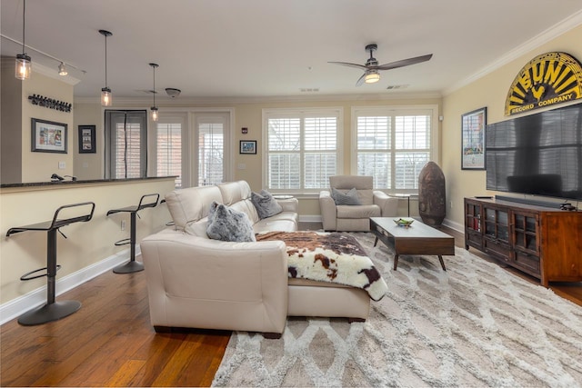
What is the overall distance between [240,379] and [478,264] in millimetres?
2958

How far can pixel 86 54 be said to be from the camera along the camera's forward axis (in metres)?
3.62

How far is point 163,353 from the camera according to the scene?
161 cm

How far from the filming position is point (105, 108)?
19.0 feet

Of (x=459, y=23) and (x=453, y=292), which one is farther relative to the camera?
(x=459, y=23)

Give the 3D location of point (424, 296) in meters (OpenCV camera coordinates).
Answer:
(1.14, 0.88, 2.29)

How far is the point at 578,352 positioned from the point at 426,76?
4155mm

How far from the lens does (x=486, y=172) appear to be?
157 inches

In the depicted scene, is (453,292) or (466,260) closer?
(453,292)

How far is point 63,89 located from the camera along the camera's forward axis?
14.0 ft

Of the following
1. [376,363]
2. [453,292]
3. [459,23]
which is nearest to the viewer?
[376,363]

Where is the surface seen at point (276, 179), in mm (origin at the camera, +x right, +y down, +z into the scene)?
(-307, -317, 5844)

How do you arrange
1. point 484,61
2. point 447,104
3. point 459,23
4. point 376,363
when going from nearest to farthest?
point 376,363 < point 459,23 < point 484,61 < point 447,104

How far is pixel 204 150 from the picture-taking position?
5.90 meters

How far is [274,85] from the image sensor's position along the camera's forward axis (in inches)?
194

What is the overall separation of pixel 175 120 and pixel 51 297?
452 cm

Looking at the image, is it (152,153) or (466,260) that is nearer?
(466,260)

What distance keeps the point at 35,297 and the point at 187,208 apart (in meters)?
1.48

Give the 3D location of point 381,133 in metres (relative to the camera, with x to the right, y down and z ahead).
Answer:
(1.90, -1.28, 5.62)

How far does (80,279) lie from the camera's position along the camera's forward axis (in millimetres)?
2648

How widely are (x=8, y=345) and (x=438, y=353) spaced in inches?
104

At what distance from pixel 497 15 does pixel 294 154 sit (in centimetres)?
379

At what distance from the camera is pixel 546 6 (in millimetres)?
2596
